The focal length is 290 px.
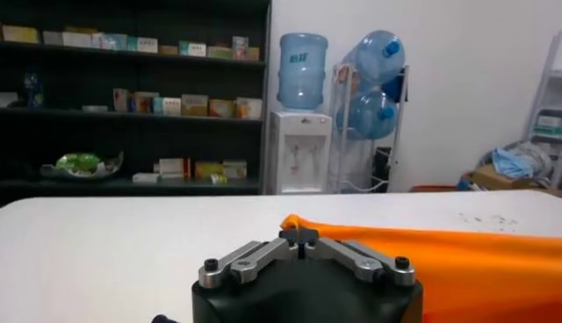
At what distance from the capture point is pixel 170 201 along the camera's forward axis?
0.553 meters

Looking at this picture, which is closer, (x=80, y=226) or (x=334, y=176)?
(x=80, y=226)

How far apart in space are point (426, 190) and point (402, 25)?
120.1 centimetres

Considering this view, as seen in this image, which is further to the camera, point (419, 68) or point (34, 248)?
point (419, 68)

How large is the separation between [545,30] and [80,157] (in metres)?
3.183

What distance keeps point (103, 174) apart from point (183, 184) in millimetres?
417

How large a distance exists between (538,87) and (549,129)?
0.333 meters

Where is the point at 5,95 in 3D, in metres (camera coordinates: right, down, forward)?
(-1.449, -0.359, 1.491)

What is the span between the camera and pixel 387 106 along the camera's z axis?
60.56 inches

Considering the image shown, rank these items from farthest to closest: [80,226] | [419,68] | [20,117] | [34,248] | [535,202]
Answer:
[419,68] > [20,117] > [535,202] > [80,226] > [34,248]

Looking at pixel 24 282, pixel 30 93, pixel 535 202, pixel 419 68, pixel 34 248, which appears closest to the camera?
pixel 24 282

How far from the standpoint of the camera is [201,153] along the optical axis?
1.850 m

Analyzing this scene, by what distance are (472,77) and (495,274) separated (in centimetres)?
234.9

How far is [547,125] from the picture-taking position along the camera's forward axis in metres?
2.155

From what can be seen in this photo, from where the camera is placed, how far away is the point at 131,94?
5.447 ft

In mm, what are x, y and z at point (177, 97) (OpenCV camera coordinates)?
(-647, -405, 1757)

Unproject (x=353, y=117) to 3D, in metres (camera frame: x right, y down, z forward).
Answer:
(0.401, -0.270, 1.658)

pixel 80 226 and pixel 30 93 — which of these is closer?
pixel 80 226

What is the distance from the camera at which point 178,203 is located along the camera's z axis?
54.6cm

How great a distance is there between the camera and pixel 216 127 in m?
1.823

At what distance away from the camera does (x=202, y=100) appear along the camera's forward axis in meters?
1.678

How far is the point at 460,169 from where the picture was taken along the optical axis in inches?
89.84

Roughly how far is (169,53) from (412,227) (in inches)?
61.34
